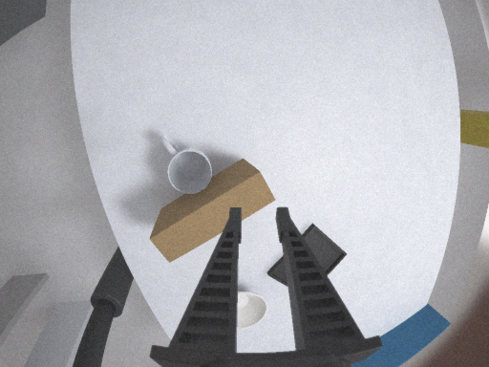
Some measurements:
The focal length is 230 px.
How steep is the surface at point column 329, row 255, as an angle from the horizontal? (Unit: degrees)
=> 0 degrees
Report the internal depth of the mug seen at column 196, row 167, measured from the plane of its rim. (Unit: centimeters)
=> 7 cm
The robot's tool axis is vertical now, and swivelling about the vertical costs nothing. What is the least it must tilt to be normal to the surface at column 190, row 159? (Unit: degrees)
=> 0 degrees
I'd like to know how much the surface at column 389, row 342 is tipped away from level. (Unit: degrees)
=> 90 degrees
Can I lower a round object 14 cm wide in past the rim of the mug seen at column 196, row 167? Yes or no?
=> no
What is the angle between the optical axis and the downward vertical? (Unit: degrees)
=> 18 degrees
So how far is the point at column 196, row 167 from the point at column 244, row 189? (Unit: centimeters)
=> 14 cm
